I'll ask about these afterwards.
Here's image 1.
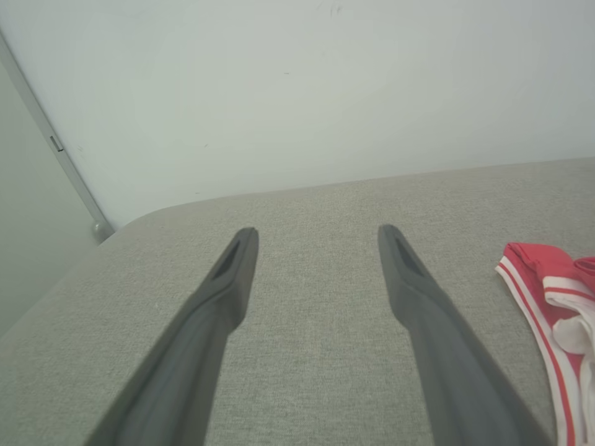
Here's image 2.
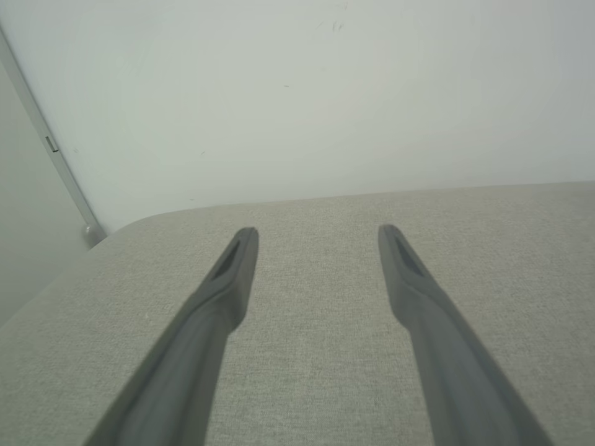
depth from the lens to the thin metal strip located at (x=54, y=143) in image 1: 74.0 cm.
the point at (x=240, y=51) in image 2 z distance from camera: 57.4 cm.
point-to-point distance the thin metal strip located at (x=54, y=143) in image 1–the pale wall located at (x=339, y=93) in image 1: 66.8 cm.
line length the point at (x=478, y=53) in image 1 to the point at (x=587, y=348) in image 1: 53.4 cm.
